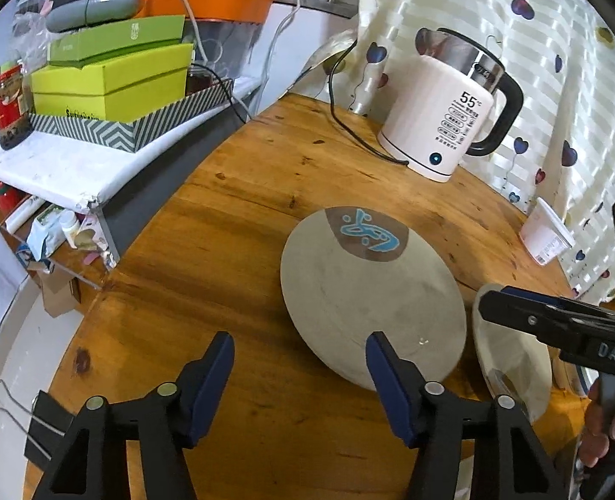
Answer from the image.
the spot at pixel (x=285, y=125) or the spot at pixel (x=139, y=460) in front = the spot at pixel (x=139, y=460)
the spot at pixel (x=478, y=250) distance from viewpoint = 288 millimetres
3D distance between the spot at pixel (x=285, y=125) and the spot at pixel (x=139, y=460) = 388 millimetres
camera distance difference the spot at pixel (x=365, y=68) vs the spot at pixel (x=150, y=149) = 179 millimetres
camera-to-spot at pixel (x=184, y=144) distance = 318 millimetres
the spot at pixel (x=237, y=268) distance from viewpoint = 171 millimetres
